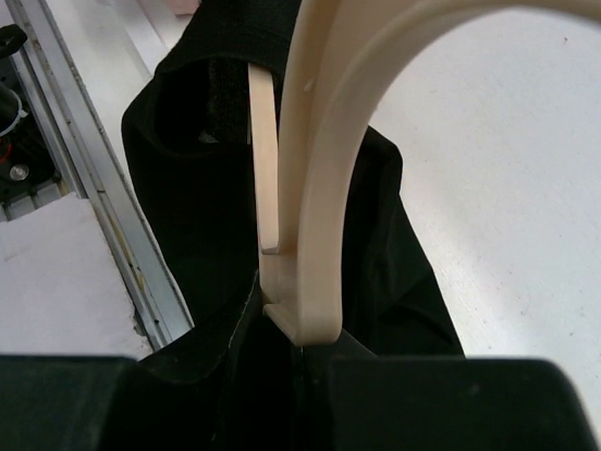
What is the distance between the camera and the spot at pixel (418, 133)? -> about 0.470m
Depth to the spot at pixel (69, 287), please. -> about 0.422m
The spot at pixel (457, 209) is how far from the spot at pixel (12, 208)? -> about 0.470m
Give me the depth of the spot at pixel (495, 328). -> about 0.404m
